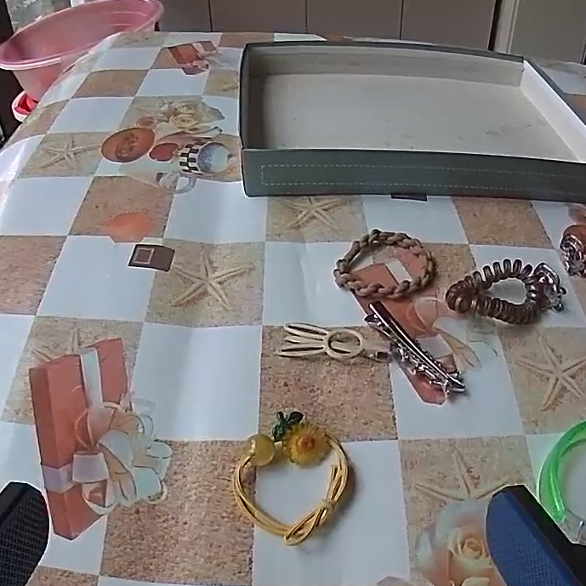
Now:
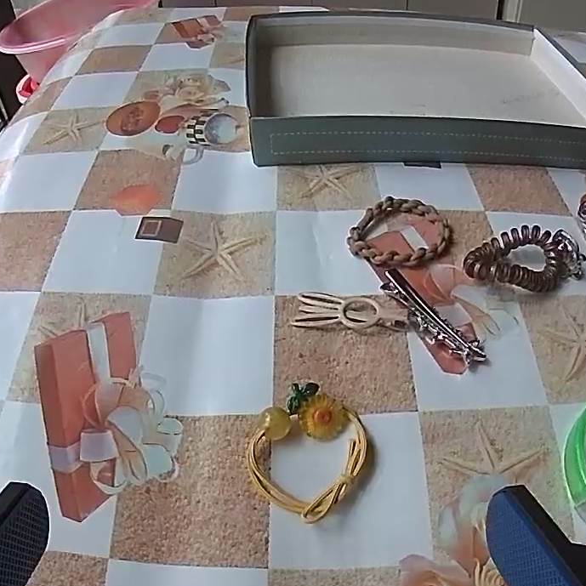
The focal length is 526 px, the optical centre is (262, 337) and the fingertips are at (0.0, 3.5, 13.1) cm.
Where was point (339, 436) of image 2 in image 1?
[322, 462]
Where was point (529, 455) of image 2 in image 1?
[503, 482]
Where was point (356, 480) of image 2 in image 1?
[337, 505]
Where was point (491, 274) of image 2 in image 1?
[472, 307]
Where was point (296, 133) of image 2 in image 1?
[286, 165]
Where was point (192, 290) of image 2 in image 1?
[182, 318]
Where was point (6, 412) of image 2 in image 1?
[0, 432]
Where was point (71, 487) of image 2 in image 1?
[63, 506]
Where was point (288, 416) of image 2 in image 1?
[273, 443]
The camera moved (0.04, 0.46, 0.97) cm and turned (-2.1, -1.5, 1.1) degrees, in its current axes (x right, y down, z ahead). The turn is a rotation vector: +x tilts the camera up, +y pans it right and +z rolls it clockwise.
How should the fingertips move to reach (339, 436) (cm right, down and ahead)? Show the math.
Same point in image 1: (322, 462)
Lens distortion: small
With the camera's turn undone = (322, 462) rotated by (2.1, 1.5, -1.1) degrees = (338, 441)
Shift in y = 441 − 436 = 5 px, too small to triangulate
Estimated depth ≈ 21.7 cm
Right of the camera ≈ 3.3 cm
Down from the camera ≈ 4.2 cm
Offset = (right, down, depth) − fingertips = (3.3, 4.2, 21.7) − (0.0, 3.5, 13.1) = (3.3, 0.7, 8.6) cm
Would closing now pinch that exact spot? no
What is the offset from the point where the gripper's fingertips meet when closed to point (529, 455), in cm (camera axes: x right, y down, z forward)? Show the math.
Same point in image 1: (503, 482)
Lens distortion: too large to triangulate
Estimated depth ≈ 20.4 cm
Right of the camera ≈ 11.6 cm
Down from the camera ≈ 5.1 cm
Offset = (right, down, depth) − fingertips = (11.6, 5.1, 20.4) − (0.0, 3.5, 13.1) = (11.6, 1.6, 7.3) cm
Would closing now pinch that exact spot? no
